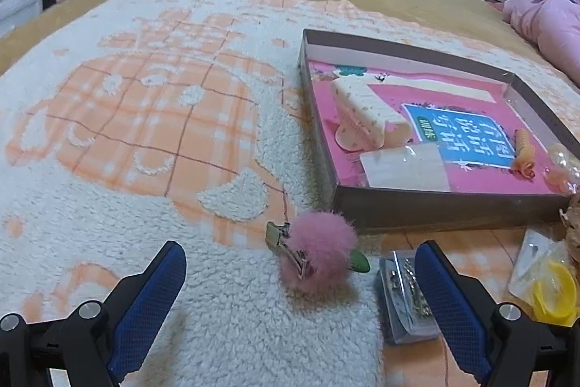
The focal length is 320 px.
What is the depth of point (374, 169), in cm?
19.6
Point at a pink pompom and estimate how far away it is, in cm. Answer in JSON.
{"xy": [323, 235], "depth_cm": 13.2}
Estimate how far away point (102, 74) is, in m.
0.262
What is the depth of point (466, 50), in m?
0.495
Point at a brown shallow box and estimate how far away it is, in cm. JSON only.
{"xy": [369, 207], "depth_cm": 16.3}
